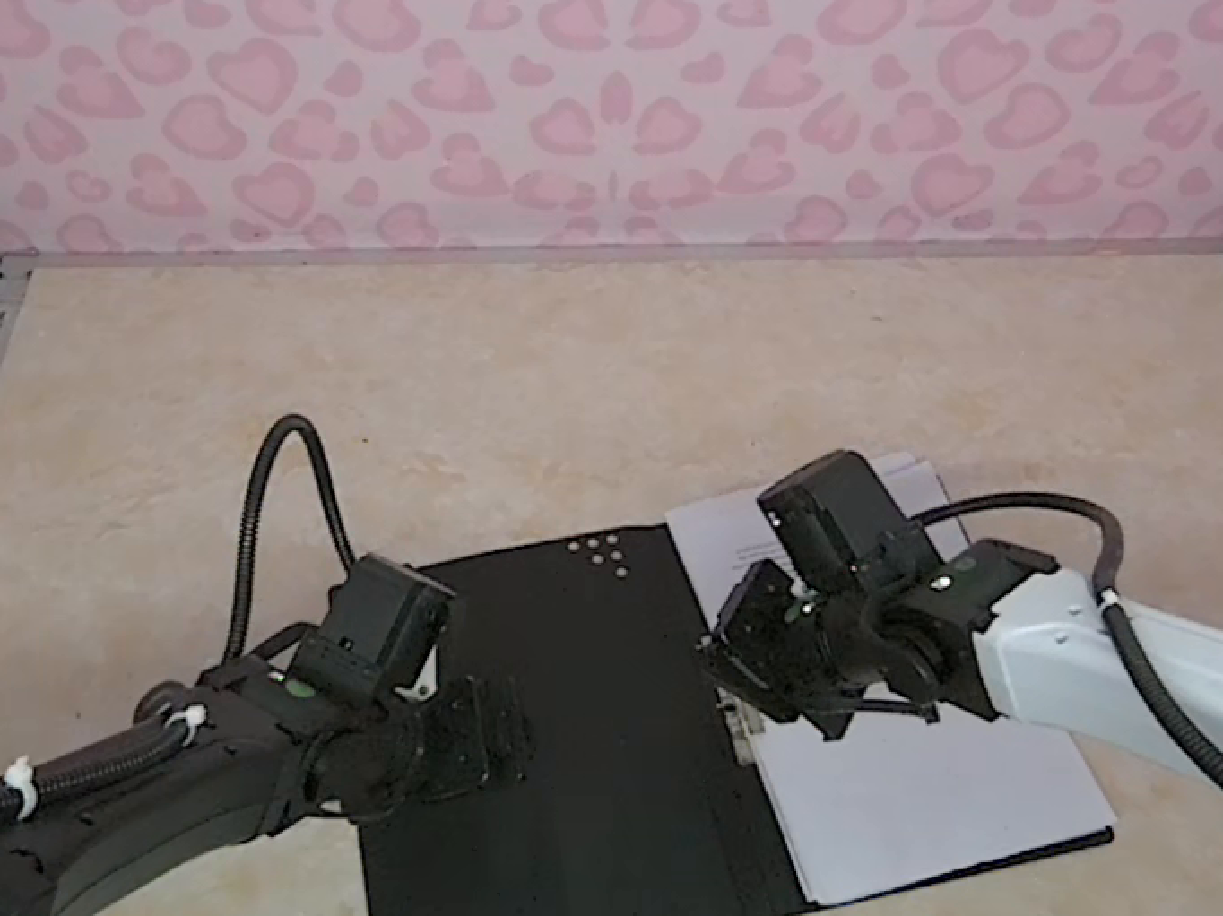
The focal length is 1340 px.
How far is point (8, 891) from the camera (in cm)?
45.1
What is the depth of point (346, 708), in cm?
67.1
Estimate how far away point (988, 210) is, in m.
1.240
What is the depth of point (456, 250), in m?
1.266
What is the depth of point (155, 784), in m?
0.552
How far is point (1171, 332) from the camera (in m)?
1.192
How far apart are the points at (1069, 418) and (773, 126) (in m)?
0.350
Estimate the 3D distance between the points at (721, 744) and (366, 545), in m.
0.312
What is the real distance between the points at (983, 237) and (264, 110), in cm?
67.0
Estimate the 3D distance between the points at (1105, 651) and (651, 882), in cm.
39.2
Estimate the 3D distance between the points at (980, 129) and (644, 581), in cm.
50.2
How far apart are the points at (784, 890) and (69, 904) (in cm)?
50.9
